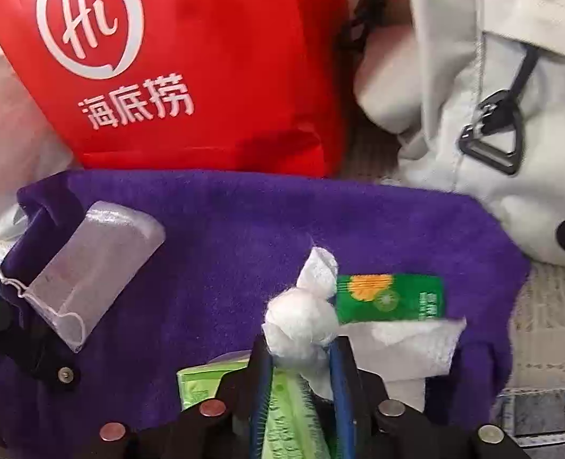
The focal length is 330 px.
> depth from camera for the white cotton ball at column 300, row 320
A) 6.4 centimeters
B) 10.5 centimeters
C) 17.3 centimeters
B
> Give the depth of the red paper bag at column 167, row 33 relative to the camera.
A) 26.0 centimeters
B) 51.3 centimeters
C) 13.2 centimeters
C
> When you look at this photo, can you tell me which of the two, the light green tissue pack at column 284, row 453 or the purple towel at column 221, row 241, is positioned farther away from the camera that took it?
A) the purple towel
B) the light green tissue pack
A
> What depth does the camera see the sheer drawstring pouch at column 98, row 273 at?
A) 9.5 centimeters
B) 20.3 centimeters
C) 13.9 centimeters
B
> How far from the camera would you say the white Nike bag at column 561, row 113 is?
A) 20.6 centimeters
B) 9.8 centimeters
B
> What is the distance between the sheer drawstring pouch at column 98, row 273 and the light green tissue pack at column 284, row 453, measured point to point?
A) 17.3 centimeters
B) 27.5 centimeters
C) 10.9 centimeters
A
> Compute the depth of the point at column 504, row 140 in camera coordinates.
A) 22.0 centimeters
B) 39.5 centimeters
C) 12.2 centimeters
C
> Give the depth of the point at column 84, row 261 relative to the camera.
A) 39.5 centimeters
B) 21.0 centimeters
B
